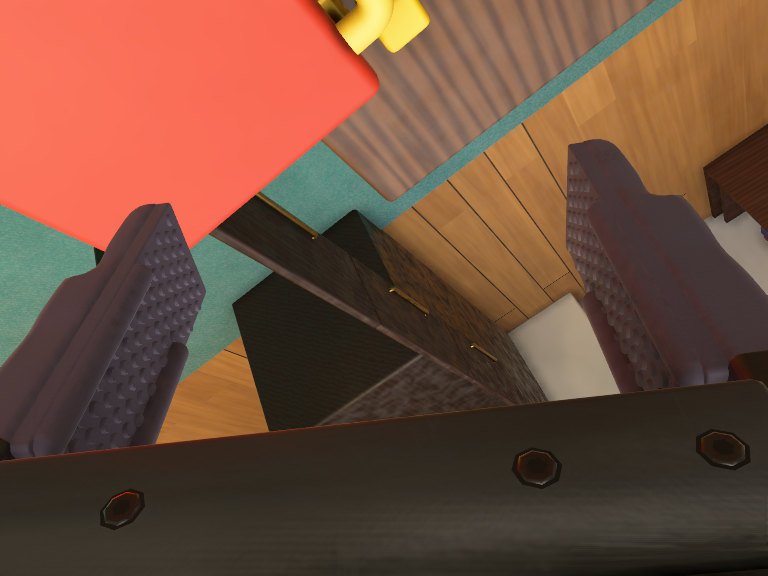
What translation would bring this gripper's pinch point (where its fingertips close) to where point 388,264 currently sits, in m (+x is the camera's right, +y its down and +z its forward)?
(0.015, -0.046, 1.470)

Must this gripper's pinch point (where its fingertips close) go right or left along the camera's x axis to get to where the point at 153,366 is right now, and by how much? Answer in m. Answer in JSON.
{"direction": "left", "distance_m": 0.046}

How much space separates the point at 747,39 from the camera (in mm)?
1799

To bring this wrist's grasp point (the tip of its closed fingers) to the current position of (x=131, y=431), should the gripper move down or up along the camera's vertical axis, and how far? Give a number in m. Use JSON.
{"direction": "down", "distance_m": 0.044}

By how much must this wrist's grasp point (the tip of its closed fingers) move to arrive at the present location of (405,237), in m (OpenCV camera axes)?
(0.070, -0.142, 1.760)

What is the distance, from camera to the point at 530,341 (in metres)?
2.62

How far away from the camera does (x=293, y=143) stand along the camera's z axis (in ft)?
1.12

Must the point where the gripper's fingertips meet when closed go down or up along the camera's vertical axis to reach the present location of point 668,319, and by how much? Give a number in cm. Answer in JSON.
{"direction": "down", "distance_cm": 2.1}

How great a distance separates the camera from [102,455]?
0.233 feet

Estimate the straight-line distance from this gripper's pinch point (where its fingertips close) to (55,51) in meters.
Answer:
0.19

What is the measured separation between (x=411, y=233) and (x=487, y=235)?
1.020 feet

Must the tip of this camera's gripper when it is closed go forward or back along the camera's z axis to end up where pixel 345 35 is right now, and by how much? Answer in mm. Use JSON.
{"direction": "forward", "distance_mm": 143}

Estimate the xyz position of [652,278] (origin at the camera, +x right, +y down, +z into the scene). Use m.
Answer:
(0.043, -0.002, 0.097)

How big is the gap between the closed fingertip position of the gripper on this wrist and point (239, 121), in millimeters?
193

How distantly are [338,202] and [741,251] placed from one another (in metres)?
1.76

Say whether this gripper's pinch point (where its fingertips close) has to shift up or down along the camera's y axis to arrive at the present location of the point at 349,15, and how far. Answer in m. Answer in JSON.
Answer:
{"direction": "up", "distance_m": 0.116}

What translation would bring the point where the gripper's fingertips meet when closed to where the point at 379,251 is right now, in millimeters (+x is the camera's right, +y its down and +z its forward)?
(-9, -81, 1474)

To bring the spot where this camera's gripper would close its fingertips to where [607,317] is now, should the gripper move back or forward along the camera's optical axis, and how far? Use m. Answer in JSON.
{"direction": "back", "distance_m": 0.030}

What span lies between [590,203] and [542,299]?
2535 millimetres

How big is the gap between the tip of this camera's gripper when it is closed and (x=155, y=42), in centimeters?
18.0
